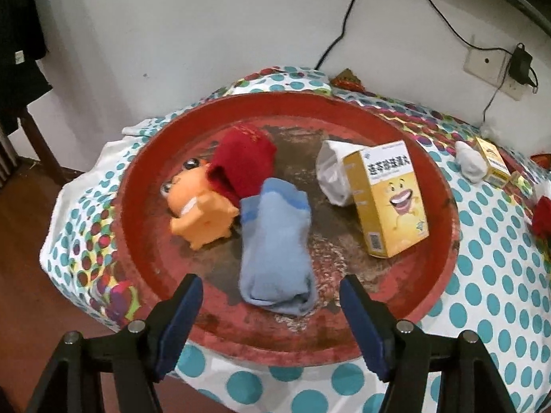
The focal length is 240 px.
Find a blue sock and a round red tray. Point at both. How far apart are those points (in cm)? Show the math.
Blue sock: at (274, 251), depth ≈ 15.7 cm
Round red tray: at (147, 191), depth ≈ 23.1 cm
Difference in the image plane ≈ 13.9 cm
Depth difference = 23.1 - 15.7 = 7.4 cm
Distance = √(difference in the image plane² + depth difference²) = √(13.9² + 7.4²) = 15.7 cm
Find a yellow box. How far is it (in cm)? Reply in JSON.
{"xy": [390, 199], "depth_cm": 17.1}
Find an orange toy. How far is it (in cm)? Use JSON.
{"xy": [199, 211], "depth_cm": 16.8}
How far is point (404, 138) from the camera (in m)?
0.255
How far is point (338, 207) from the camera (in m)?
0.230
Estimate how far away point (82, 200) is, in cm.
39.2
